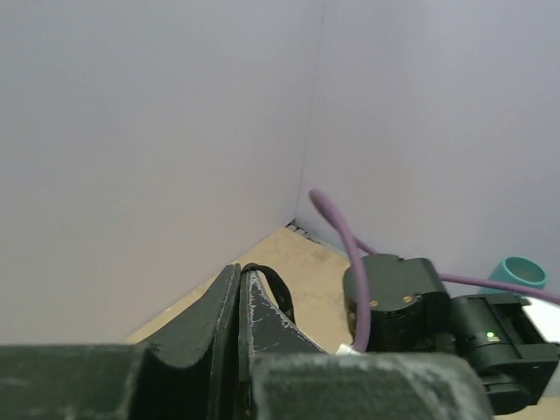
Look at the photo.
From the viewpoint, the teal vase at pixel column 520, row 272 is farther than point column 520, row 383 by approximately 39.3 cm.
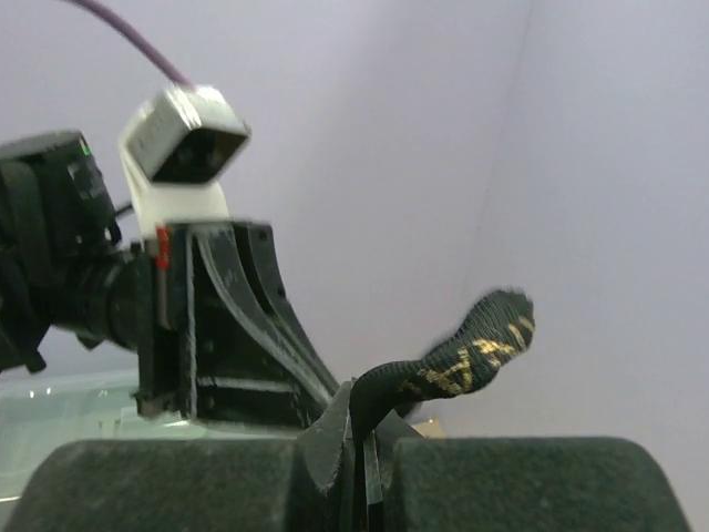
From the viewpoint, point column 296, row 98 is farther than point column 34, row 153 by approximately 36.6 cm.
